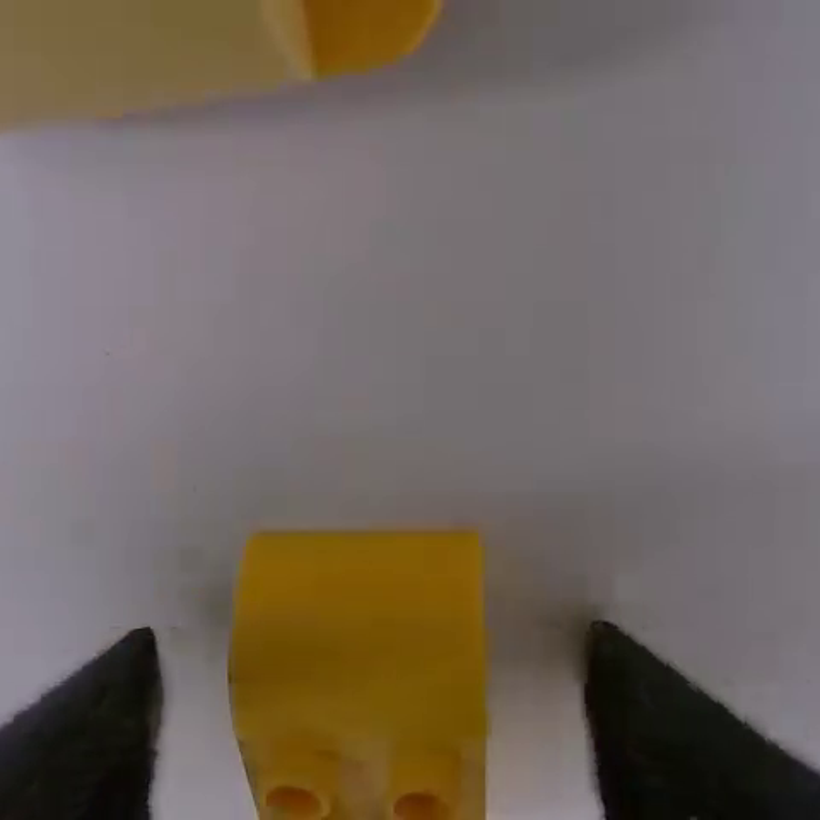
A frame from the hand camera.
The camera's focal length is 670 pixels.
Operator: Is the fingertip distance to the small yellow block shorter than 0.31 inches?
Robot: no
